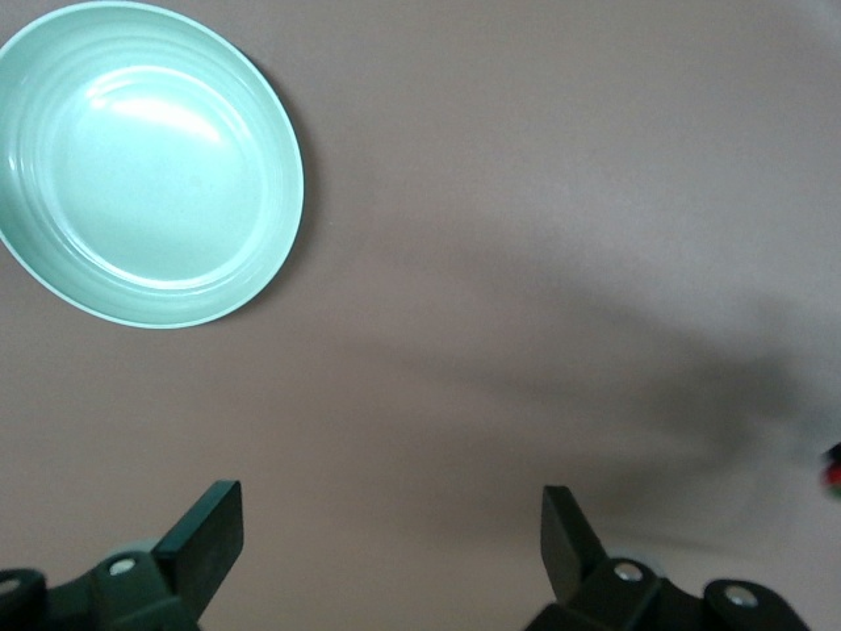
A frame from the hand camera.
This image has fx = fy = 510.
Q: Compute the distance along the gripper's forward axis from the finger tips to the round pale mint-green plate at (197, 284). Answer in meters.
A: 0.203 m.
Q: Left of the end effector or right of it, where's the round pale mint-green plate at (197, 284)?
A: Left.
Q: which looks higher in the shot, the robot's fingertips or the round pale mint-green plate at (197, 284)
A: The round pale mint-green plate at (197, 284).
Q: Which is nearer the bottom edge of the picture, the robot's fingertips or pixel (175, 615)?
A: Pixel (175, 615).
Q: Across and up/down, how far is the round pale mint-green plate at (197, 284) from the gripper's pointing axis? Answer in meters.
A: Left by 0.151 m, then up by 0.071 m.
